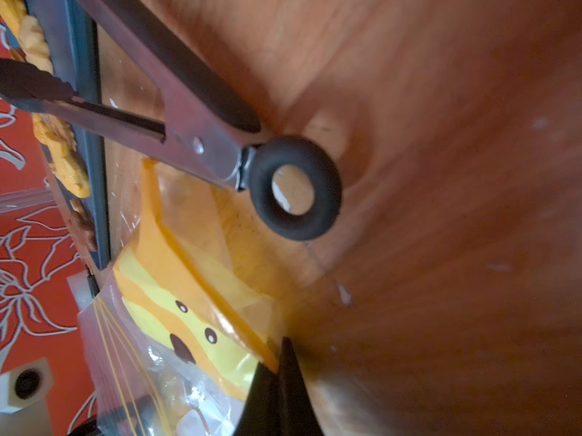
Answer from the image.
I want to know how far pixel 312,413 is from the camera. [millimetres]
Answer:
Approximately 63 mm.
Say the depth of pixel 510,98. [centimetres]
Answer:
Estimated at 3.9 cm.
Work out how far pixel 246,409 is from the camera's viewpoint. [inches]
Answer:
Maybe 2.5 in.
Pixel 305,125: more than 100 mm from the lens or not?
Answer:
Nope
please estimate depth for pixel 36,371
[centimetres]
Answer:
It's roughly 19.9 cm from the lens.
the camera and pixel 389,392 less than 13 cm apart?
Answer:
Yep
